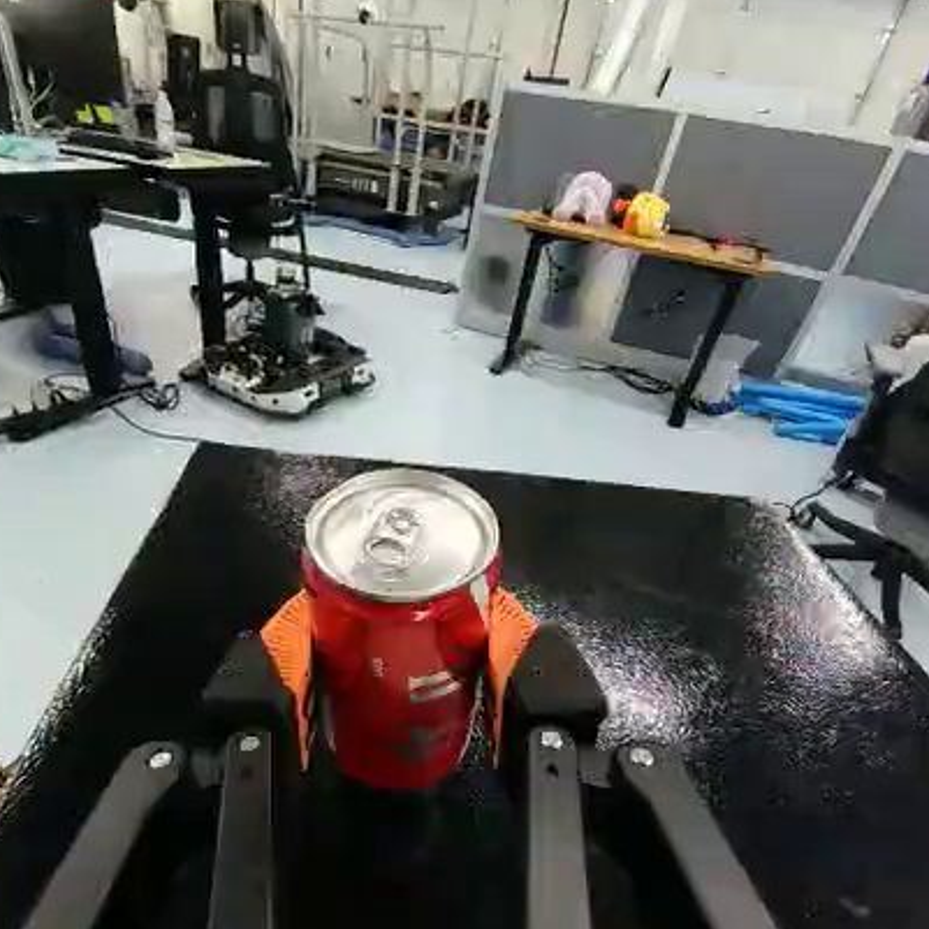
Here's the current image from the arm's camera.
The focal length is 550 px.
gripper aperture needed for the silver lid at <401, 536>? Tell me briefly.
That'd be about 5.9 cm.

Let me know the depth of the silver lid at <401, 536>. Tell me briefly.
The silver lid at <401, 536> sits about 16.9 cm away.

